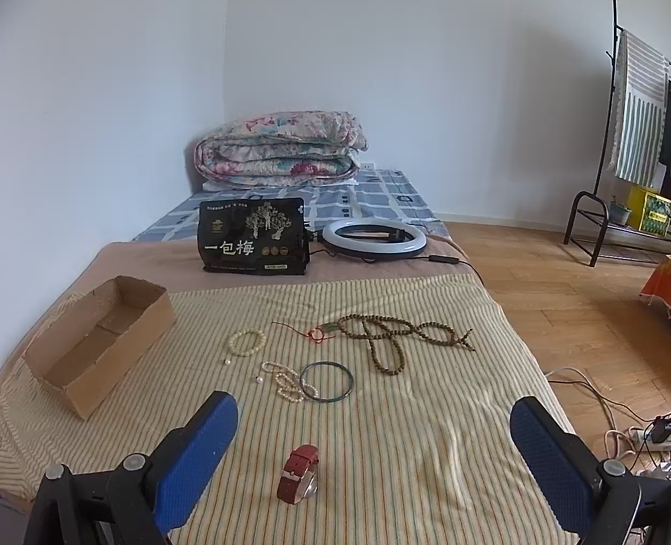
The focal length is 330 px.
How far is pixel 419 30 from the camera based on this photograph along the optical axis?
1423 mm

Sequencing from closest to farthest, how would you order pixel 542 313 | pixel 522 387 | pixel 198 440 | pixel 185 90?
pixel 198 440, pixel 522 387, pixel 542 313, pixel 185 90

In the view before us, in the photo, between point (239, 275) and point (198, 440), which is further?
point (239, 275)

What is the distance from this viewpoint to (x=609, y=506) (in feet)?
0.124

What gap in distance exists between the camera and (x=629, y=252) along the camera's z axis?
1.635 meters

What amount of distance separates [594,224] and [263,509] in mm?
2495

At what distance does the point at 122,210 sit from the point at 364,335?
0.891 meters

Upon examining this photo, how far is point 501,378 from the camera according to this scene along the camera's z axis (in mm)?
397

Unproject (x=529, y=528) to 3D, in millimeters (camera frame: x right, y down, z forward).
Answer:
(183, 249, 206)

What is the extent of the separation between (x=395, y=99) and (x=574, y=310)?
1.402 m

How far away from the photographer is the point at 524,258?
151.5 cm

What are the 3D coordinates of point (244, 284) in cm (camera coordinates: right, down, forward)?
(-18.2, 2.3, 64.2)

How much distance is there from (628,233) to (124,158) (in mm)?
2852

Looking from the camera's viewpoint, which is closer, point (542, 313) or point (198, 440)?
point (198, 440)

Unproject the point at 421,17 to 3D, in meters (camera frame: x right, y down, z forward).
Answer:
(0.419, -1.435, 1.383)

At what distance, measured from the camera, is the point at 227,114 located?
5.492 feet

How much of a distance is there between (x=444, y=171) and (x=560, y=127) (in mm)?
876

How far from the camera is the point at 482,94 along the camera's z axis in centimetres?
157.2

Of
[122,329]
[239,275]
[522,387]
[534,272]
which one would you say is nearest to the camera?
[522,387]

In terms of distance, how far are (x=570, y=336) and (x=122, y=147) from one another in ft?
5.437

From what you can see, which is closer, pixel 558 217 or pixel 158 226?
pixel 158 226

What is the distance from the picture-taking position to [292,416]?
362mm

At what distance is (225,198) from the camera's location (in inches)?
50.54
